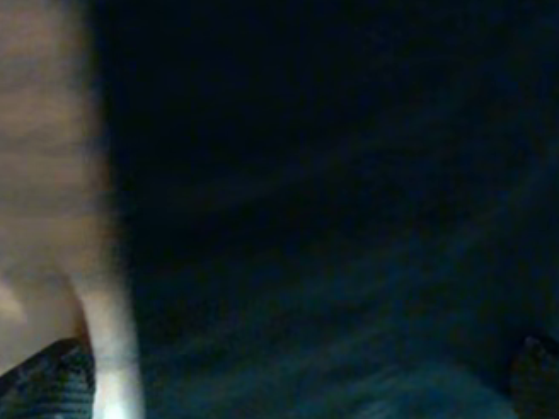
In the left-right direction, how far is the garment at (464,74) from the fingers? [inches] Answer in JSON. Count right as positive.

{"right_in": 1.1}

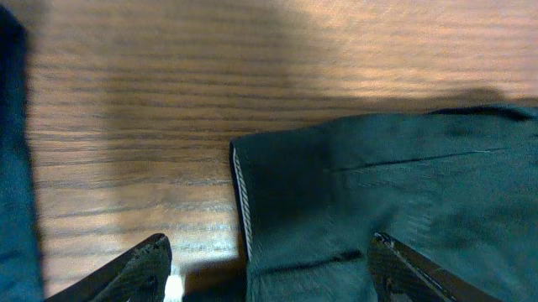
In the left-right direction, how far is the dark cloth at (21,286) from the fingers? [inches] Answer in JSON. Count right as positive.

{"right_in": -4.1}

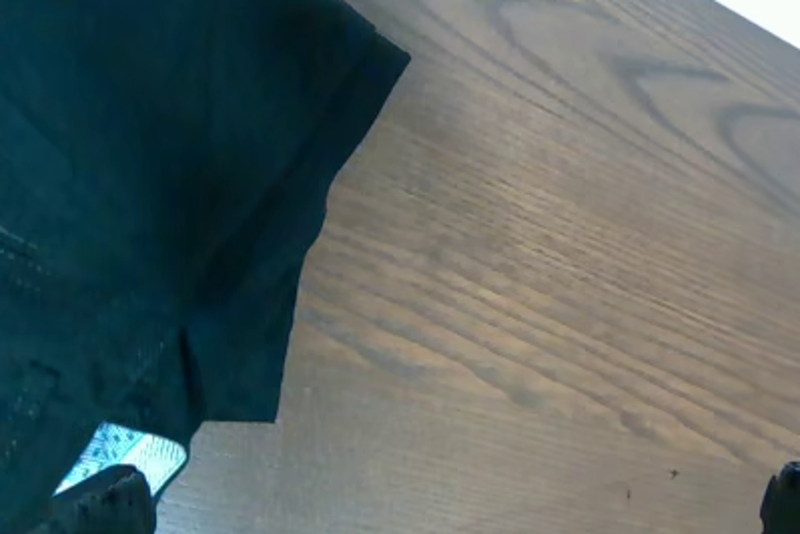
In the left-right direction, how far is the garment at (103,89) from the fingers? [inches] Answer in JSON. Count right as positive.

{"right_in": -5.6}

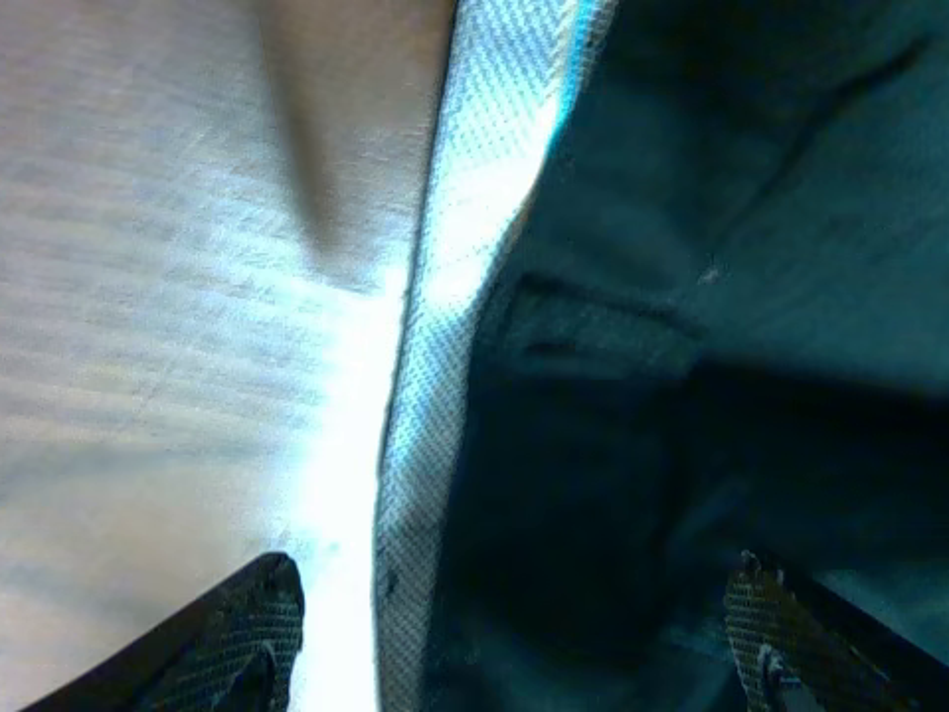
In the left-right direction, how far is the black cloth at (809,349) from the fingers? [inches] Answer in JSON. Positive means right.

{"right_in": 2.8}

